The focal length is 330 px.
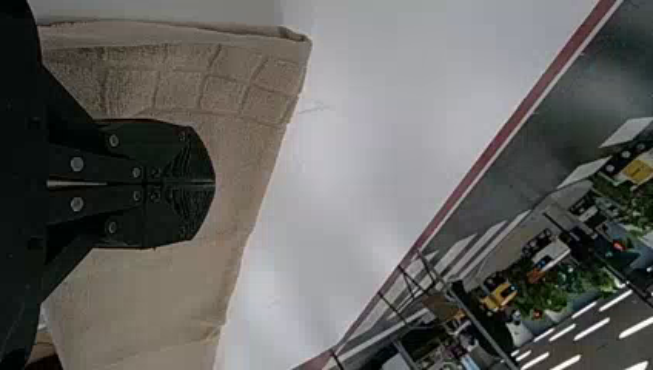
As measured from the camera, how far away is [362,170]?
1.385 ft

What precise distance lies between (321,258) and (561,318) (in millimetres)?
13243

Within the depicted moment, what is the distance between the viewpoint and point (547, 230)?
829.9cm

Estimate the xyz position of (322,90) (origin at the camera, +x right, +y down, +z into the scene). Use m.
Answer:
(-0.004, -0.083, 0.297)

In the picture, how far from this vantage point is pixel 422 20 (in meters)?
0.30

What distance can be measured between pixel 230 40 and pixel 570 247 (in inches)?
411.26

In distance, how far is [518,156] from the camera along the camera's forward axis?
11.469 ft

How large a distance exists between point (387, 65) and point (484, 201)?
412.1cm

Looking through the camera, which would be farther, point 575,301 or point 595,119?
point 575,301

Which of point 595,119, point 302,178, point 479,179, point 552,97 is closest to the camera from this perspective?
point 302,178

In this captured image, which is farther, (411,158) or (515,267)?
(515,267)

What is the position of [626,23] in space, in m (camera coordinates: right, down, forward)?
(2.352, -1.255, 2.603)

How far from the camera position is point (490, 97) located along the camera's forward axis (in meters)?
0.46

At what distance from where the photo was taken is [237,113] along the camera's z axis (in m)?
0.25

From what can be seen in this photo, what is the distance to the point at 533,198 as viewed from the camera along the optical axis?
17.726 ft

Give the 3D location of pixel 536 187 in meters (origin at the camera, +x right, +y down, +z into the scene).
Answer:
(3.174, 0.057, 5.005)

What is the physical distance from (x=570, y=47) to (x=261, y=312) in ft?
9.34

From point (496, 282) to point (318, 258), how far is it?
10.17 metres

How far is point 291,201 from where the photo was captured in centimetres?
39.2

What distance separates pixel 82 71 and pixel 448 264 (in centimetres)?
583.5

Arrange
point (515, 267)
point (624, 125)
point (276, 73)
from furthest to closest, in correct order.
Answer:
point (515, 267)
point (624, 125)
point (276, 73)

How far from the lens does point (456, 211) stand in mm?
3696

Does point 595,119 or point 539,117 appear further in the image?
point 595,119
